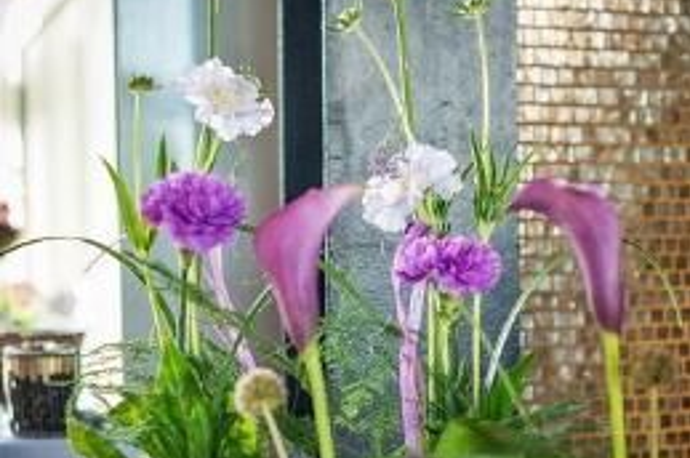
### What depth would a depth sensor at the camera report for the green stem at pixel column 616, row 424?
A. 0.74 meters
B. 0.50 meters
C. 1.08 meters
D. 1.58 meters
D. 1.58 meters

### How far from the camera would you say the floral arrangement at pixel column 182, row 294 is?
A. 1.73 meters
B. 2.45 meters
A. 1.73 meters

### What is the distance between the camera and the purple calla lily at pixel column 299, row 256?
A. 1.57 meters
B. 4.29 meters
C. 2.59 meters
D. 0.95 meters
A. 1.57 meters

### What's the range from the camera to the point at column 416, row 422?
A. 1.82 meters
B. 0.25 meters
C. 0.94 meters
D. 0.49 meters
A. 1.82 meters

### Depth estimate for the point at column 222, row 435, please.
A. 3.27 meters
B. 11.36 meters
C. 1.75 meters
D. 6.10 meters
C. 1.75 meters

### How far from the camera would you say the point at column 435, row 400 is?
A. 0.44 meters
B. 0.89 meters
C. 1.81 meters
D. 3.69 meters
C. 1.81 meters

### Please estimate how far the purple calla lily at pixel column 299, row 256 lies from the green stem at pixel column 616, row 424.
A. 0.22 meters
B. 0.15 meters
A. 0.22 meters

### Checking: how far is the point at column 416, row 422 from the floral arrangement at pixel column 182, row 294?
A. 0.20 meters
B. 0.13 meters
A. 0.20 meters

